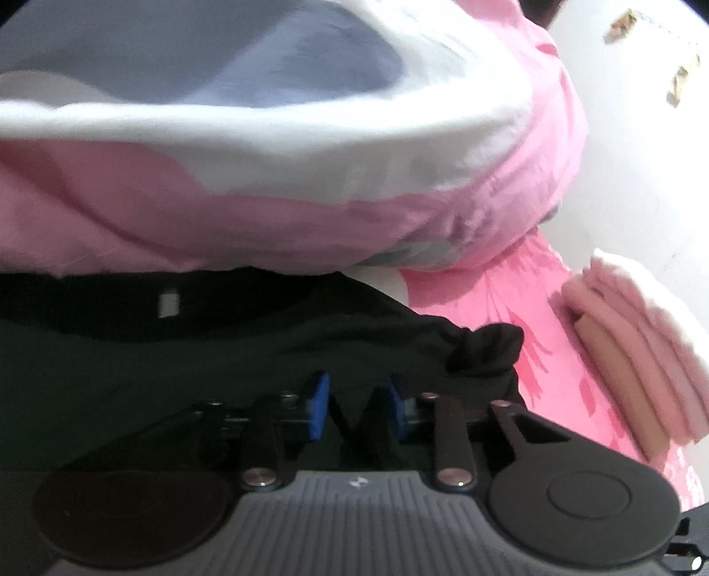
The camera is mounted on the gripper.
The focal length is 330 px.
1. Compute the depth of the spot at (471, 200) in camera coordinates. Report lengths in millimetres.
169
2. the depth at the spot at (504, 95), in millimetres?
120
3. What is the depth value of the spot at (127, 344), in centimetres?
12.1
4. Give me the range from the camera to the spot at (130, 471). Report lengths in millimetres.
53
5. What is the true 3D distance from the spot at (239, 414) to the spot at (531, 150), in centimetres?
22.2
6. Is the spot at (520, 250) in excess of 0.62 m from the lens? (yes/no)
No.
